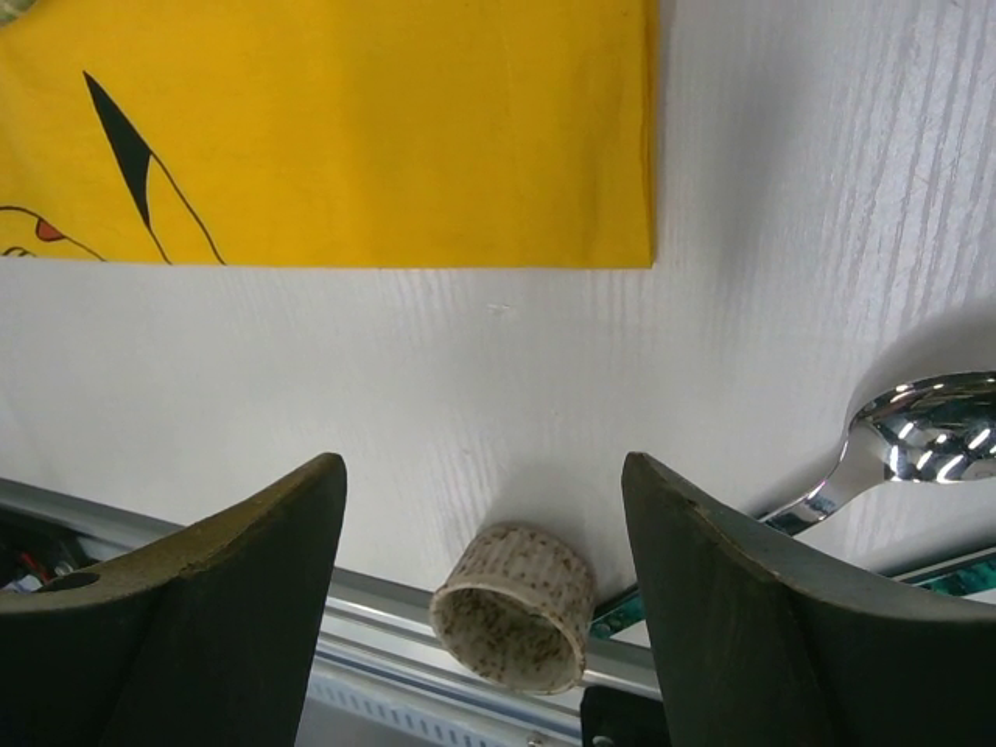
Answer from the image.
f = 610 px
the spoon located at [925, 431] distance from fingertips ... 12.7 centimetres.
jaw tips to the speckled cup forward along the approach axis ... 2.4 centimetres.
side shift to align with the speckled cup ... Right: 1.0 centimetres.
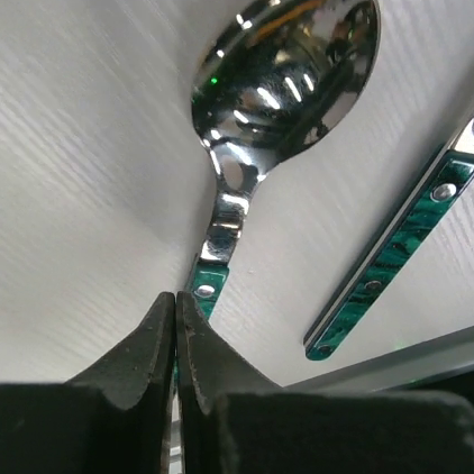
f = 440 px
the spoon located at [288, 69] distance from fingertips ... 8.1 centimetres.
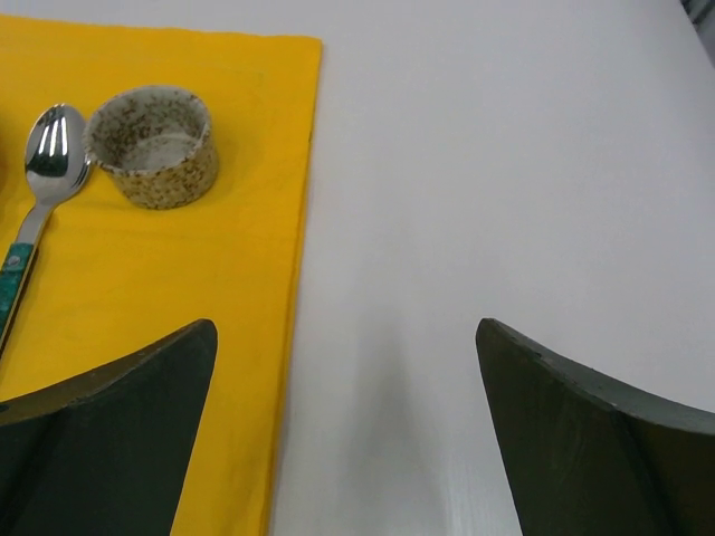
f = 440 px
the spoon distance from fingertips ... 22.9 centimetres.
